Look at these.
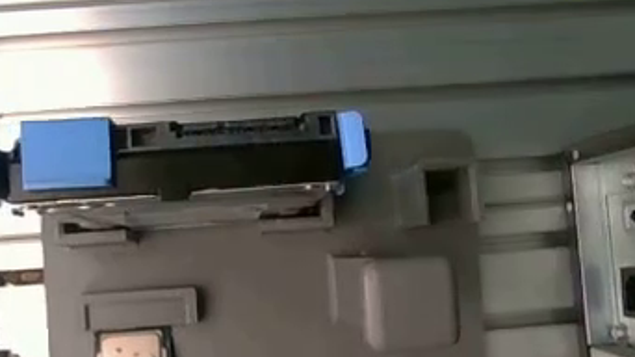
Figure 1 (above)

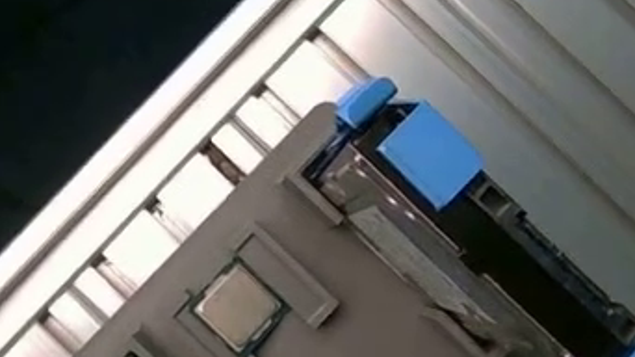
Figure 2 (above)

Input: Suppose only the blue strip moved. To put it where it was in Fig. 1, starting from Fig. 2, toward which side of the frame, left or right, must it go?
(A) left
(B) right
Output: A
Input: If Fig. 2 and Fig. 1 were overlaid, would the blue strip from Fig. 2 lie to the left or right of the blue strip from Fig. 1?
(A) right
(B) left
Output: A
